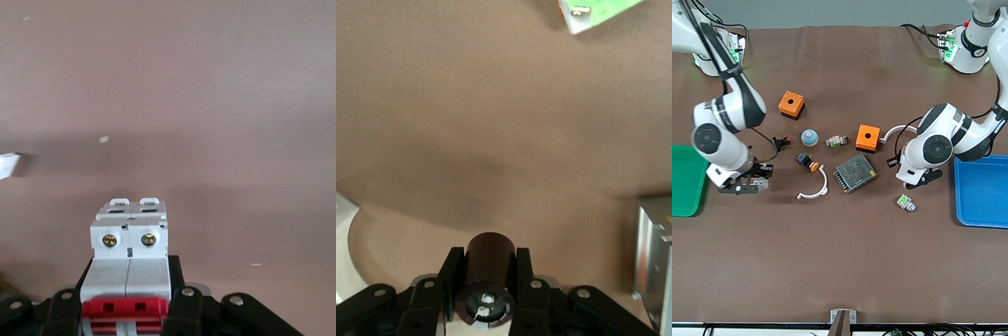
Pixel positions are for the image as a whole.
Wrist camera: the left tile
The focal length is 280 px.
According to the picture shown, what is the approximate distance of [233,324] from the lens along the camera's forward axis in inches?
4.03

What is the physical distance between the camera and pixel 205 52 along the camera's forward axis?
0.20 meters

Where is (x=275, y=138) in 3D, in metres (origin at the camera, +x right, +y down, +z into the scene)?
(0.079, -0.022, 0.209)

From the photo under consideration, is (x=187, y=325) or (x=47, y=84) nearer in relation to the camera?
(x=187, y=325)

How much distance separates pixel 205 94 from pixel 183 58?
3.0 centimetres

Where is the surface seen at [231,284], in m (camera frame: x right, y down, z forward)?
(0.053, 0.097, 0.231)

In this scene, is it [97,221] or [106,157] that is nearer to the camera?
[97,221]

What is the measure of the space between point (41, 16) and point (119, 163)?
0.12 metres

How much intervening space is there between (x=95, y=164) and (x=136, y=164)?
33 mm

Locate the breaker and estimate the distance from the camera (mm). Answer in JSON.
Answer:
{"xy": [128, 260], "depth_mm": 126}

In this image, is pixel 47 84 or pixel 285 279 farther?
pixel 285 279

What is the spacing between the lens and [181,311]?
101 mm

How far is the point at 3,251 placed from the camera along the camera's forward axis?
23.0 cm

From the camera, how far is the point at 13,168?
0.22 metres

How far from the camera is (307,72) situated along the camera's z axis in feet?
0.66

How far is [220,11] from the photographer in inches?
7.62

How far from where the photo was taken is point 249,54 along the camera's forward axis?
19.8 cm

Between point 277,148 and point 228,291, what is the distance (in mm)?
124
